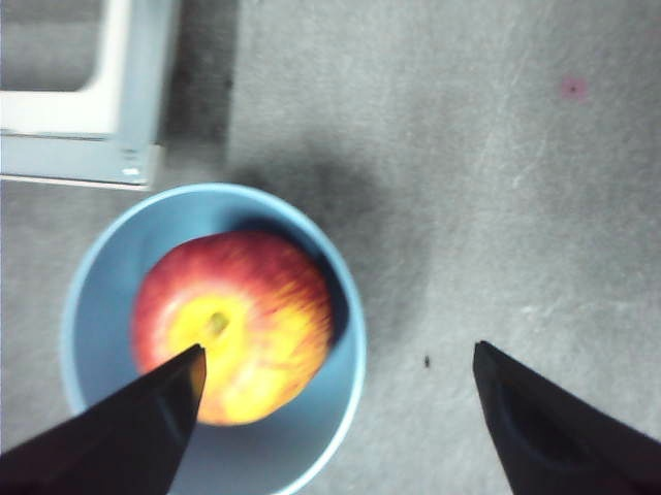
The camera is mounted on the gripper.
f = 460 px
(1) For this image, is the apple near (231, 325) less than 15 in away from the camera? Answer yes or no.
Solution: Yes
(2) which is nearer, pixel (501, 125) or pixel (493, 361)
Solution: Pixel (493, 361)
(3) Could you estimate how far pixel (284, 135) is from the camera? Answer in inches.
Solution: 9 in
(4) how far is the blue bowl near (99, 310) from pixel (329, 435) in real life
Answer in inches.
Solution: 4 in
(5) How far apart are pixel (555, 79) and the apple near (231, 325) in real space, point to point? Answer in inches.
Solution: 7 in
